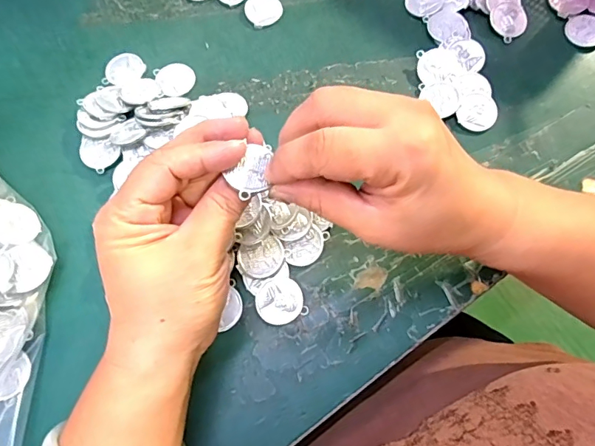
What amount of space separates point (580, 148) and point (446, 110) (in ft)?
0.323

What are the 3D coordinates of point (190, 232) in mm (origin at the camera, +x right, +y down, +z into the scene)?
(-50, 4, 216)

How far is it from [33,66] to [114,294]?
24.5 centimetres

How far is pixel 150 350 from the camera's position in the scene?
21.2 cm

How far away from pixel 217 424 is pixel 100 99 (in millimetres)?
238

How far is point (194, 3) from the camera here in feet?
1.212

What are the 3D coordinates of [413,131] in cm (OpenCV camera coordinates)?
(4.8, -3.8, 18.5)

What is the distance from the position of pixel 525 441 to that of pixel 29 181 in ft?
1.101

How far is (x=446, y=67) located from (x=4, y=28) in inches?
13.91

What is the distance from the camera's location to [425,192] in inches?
7.53

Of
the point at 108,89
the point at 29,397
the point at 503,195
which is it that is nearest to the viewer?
the point at 503,195

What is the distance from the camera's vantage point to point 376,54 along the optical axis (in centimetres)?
34.9

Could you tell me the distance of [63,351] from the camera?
295 millimetres

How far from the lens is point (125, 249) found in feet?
0.684

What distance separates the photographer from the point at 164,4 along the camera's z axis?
0.371m

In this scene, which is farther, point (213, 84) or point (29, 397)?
point (213, 84)

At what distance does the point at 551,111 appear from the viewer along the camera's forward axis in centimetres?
33.1

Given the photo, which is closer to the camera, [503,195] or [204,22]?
[503,195]

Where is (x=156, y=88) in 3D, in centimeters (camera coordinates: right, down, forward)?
(-10.6, -10.1, 34.1)

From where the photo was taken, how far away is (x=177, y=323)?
0.211 metres

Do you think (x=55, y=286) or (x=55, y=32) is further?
(x=55, y=32)

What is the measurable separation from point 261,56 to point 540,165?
22.2cm

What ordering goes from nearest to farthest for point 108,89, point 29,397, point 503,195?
point 503,195, point 29,397, point 108,89
